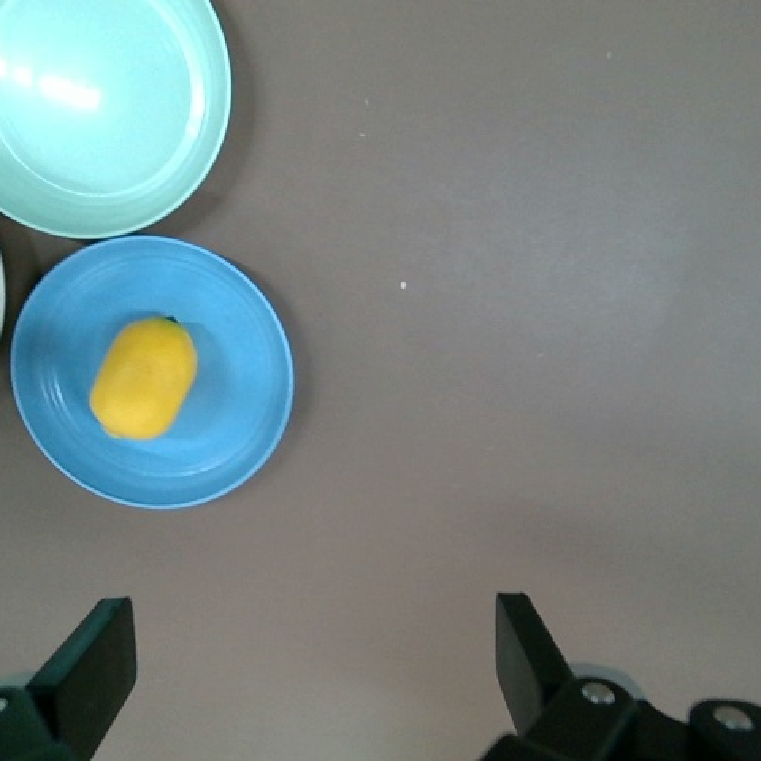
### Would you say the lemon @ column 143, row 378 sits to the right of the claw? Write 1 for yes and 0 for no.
0

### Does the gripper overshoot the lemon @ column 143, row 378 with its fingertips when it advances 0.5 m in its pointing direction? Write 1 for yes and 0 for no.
1

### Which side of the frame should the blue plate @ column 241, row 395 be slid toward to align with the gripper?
Right

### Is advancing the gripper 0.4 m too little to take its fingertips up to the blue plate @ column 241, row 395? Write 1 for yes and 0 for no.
0

